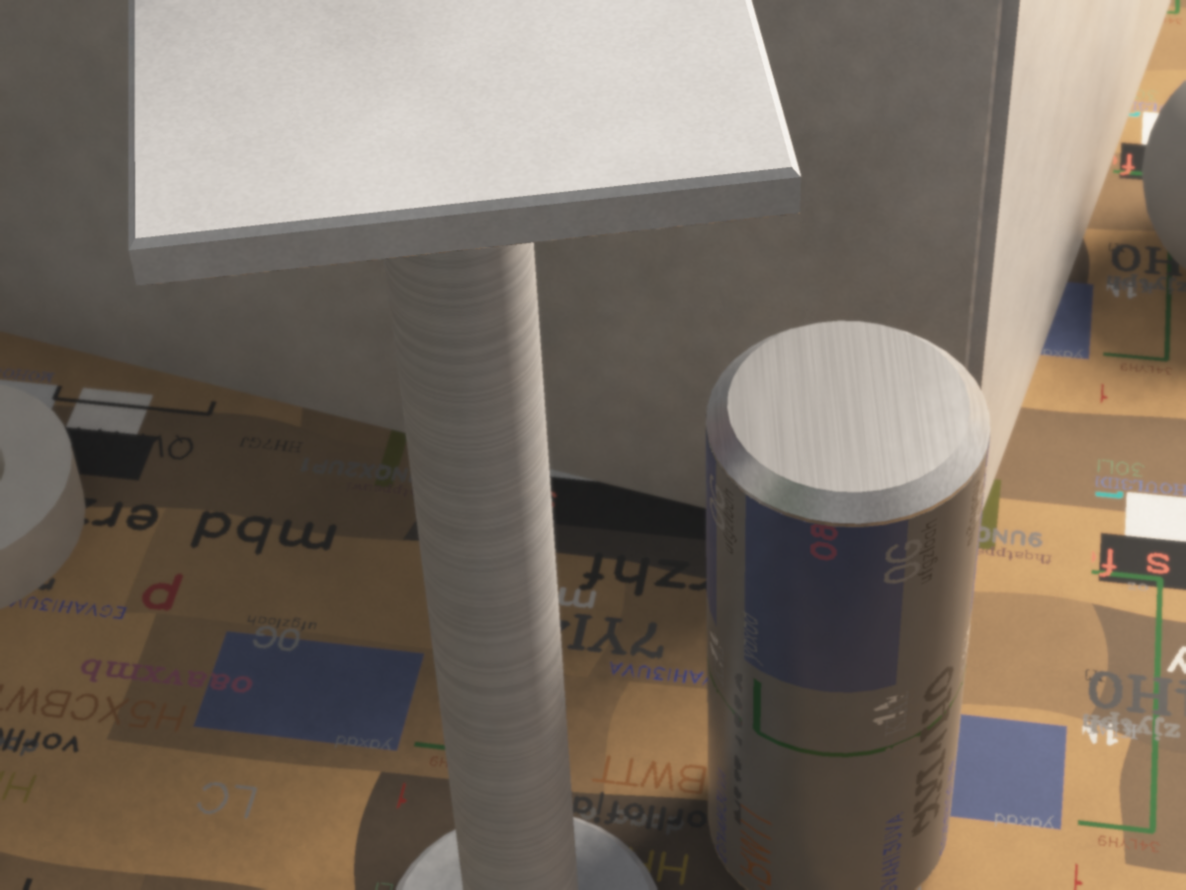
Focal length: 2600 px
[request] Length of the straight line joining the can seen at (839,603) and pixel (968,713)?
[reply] 12.8 cm.
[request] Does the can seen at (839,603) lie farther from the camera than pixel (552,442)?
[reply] No.
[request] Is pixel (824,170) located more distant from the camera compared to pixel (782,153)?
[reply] Yes.
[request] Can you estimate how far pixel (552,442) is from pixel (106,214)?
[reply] 12.6 cm.
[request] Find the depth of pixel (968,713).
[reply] 60.0 cm.
